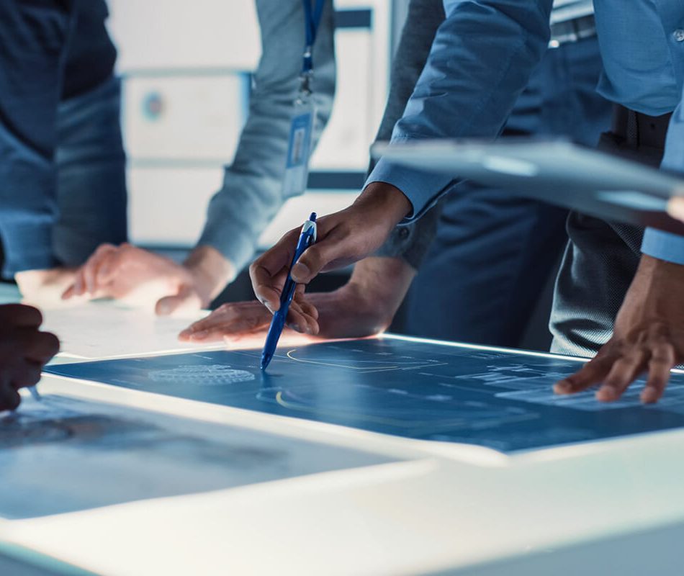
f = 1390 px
Ignore everything else; how wide is the shirt cuff @ column 411, row 185? Answer: I'd estimate 7 centimetres.
For my lab report, what is the width of the blue ballpoint pen @ column 287, row 293? Answer: 1 centimetre wide.
Before I go further, how long is the badge holder? Answer: Estimated 15 centimetres.
